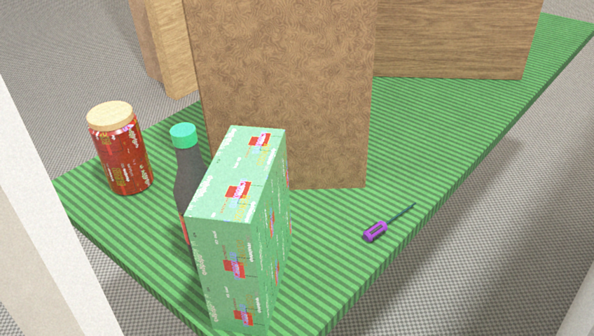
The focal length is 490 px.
> i need the depth for the screwdriver seen at column 380, row 227
I need it in centimeters. Roughly is fine.
73 cm
> distance camera the spot at pixel column 346, row 156
I need it in centimeters. Roughly is fine.
79 cm
> how far is the spot at pixel column 238, row 211 from the jar seen at column 120, row 147 in real life
I need it in centimeters. Roughly is fine.
36 cm
> What is the depth value of the box seen at column 242, row 229? I need it in centimeters. Roughly is fine.
50 cm
> which is nearer, the spot at pixel column 458, row 49 or the jar seen at column 120, row 147
the jar seen at column 120, row 147
> Estimate the camera's range to the spot at pixel column 271, row 286. I need it in centimeters. Roughly is fine.
62 cm
> Depth to the spot at pixel column 238, row 211, please. I need it in centimeters. Roughly is fine.
50 cm
